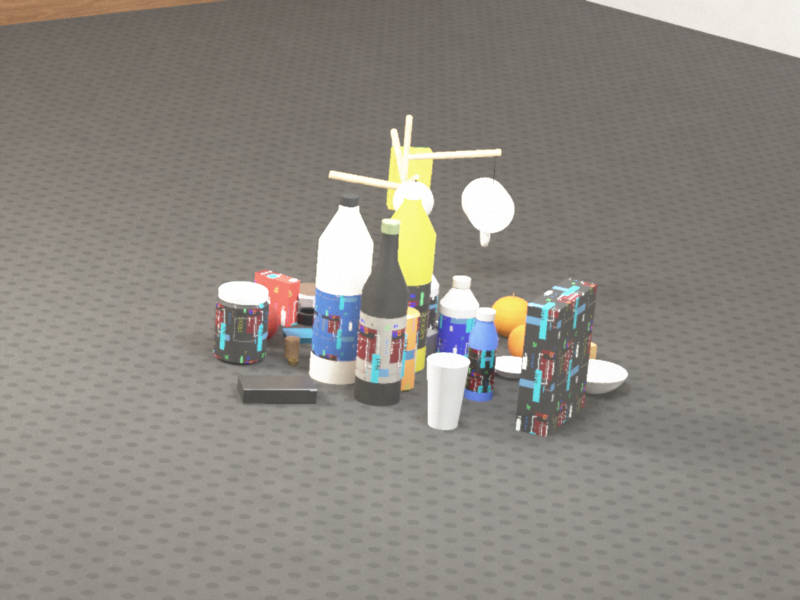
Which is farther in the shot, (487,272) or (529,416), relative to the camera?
(487,272)

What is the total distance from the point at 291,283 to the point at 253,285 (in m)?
0.169

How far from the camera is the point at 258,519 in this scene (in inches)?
145.89

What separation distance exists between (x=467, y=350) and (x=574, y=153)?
59.84 inches

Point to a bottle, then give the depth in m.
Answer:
[482, 357], 4.218 m

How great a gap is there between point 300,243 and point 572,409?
965 mm

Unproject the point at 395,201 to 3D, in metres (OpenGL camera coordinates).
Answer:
(-0.008, 0.171, -4.493)

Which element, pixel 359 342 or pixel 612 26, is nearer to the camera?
pixel 359 342

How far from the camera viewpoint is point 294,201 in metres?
5.270

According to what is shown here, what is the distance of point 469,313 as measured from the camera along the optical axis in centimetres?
436.2

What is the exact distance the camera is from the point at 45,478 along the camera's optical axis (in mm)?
3786

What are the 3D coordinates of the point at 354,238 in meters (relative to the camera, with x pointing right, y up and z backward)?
(-0.074, 0.100, -4.198)

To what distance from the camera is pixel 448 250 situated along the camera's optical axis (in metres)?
5.033

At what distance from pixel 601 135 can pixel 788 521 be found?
225.6 cm

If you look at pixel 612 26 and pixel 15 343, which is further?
pixel 612 26

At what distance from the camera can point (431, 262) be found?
14.134 feet

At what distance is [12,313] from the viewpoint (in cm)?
447.1

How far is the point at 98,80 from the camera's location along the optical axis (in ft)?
20.043
